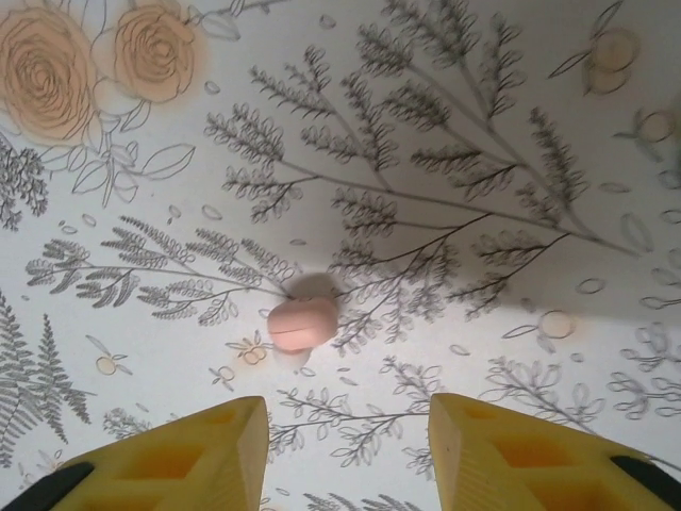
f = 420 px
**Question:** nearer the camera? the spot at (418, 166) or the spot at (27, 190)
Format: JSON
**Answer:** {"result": "spot at (418, 166)"}

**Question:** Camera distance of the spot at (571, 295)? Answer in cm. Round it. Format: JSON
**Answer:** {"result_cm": 11}

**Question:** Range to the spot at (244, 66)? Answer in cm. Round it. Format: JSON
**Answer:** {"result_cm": 12}

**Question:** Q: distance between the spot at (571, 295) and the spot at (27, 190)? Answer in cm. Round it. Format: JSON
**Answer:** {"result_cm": 18}

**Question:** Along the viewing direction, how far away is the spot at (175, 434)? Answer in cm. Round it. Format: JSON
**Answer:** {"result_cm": 7}

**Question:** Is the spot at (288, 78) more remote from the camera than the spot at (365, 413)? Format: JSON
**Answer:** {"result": false}

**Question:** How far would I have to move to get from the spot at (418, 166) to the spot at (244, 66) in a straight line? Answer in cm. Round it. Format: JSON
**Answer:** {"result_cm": 6}

